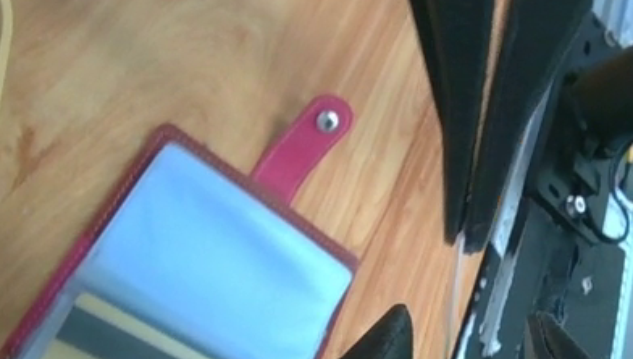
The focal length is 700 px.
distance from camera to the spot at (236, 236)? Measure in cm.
28.8

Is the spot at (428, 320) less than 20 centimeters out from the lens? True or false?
False.

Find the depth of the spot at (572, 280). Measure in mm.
415

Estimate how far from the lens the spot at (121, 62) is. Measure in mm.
302

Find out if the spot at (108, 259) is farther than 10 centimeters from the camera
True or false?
True.

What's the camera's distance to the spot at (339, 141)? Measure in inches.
13.8

